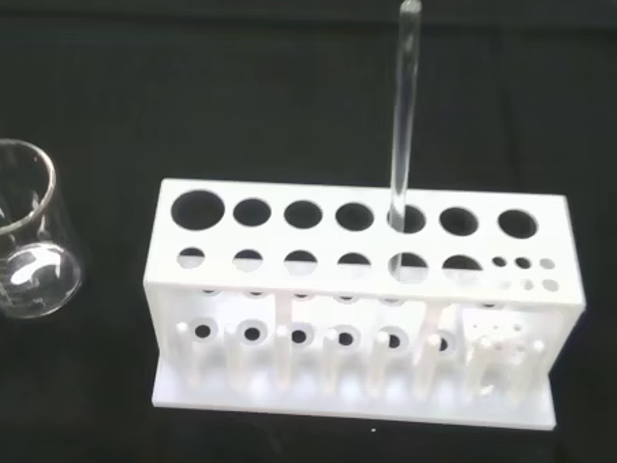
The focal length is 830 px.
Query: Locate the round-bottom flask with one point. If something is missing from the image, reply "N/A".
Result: N/A
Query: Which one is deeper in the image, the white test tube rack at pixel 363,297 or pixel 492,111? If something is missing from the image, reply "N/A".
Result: Pixel 492,111 is farther.
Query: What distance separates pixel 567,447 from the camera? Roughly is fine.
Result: Maybe 481 mm.
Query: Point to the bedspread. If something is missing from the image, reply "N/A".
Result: N/A
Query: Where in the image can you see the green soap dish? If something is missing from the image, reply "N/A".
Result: N/A
